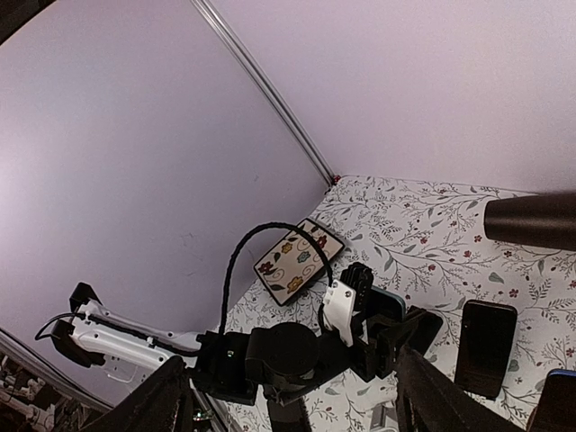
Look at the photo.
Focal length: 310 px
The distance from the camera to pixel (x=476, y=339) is 0.31 meters.
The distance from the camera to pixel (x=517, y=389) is 0.29 meters.
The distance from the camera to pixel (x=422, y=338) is 0.44 meters.
